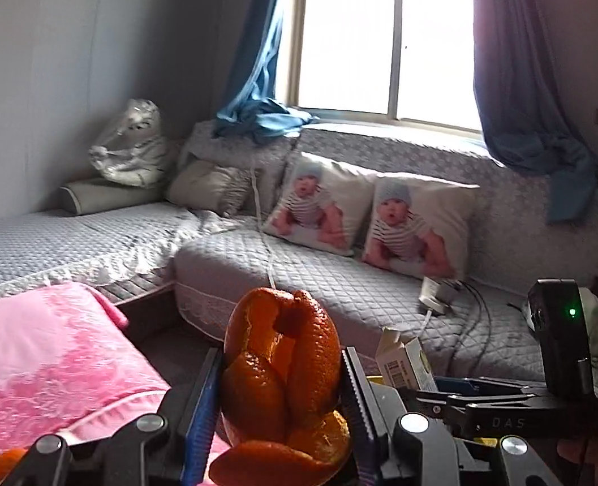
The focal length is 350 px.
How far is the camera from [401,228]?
1204 millimetres

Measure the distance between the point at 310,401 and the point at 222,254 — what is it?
1.09m

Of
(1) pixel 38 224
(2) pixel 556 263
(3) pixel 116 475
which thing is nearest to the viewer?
(3) pixel 116 475

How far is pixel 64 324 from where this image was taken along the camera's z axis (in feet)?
1.46

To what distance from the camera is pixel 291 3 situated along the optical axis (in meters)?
1.95

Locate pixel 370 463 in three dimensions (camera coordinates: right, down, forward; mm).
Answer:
(17, 49, 66)

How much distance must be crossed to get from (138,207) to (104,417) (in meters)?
1.65

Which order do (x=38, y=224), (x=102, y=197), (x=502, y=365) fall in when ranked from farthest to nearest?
(x=102, y=197), (x=38, y=224), (x=502, y=365)

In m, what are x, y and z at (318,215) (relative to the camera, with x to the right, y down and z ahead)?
(0.075, -0.108, 1.355)

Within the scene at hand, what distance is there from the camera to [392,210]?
1243 mm

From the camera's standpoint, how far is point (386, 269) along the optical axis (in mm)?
1207

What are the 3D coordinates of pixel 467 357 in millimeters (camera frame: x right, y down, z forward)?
(405, 264, 728)

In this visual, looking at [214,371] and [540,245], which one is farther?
[540,245]

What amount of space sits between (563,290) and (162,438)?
0.737 ft

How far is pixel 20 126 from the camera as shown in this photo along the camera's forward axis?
4.416ft

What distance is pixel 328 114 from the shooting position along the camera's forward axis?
6.765 ft

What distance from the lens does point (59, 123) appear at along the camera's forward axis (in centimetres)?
154.6

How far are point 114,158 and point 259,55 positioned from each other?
0.99m

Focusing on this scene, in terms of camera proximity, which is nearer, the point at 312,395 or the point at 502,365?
the point at 312,395

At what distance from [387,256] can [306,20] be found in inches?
69.79

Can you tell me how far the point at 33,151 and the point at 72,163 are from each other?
10.62 inches

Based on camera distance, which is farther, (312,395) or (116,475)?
(312,395)

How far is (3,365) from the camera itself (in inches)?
12.90
